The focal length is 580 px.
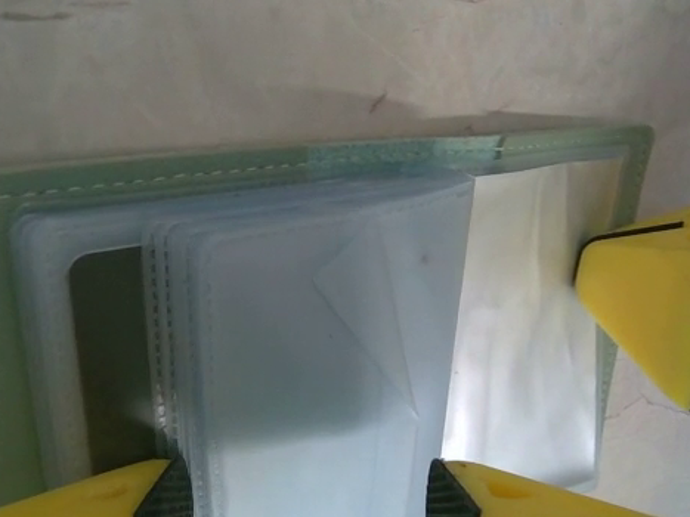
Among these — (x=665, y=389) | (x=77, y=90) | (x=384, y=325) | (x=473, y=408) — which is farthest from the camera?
(x=473, y=408)

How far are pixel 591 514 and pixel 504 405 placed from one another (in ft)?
0.27

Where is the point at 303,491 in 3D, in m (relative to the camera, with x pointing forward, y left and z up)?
(0.098, 0.007, -0.040)

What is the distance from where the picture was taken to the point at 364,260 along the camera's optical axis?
0.09 metres

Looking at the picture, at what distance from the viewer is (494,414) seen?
153 millimetres

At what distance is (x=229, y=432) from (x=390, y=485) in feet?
0.13

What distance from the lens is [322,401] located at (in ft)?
0.31

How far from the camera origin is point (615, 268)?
0.14 m

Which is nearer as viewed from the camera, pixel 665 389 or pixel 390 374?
pixel 390 374

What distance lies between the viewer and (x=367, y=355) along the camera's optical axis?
0.319ft

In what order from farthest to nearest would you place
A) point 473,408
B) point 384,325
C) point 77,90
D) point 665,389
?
point 473,408 > point 665,389 > point 384,325 > point 77,90

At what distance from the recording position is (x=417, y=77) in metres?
0.11

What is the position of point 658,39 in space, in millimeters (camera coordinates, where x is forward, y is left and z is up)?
(144, -75, 52)

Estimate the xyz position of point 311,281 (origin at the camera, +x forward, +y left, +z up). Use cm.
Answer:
(8.7, 0.5, -0.3)

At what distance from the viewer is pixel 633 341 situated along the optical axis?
5.19 inches

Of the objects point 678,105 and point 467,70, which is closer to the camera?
point 467,70

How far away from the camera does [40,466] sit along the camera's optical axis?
3.55 inches

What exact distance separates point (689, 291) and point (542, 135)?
44 millimetres

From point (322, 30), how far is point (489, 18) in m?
0.04

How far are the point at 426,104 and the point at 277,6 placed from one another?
1.38 inches

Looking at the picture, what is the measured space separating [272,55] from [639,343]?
0.10m

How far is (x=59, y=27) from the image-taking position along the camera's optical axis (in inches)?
2.88

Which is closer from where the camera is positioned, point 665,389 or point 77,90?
point 77,90
